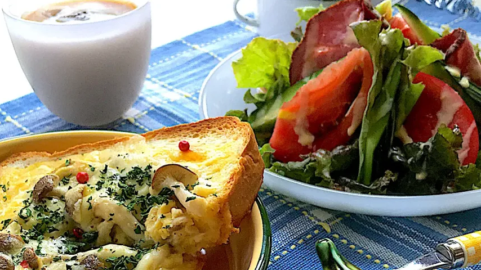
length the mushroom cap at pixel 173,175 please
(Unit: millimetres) roughly 21 millimetres
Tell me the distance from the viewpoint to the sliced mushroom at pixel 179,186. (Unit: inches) roughly 20.4 inches
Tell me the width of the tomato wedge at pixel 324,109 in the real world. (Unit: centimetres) roughly 3.9 centimetres
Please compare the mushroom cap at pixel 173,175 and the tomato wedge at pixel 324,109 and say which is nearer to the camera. the mushroom cap
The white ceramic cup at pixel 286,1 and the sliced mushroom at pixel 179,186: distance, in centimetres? roughly 24.3 centimetres
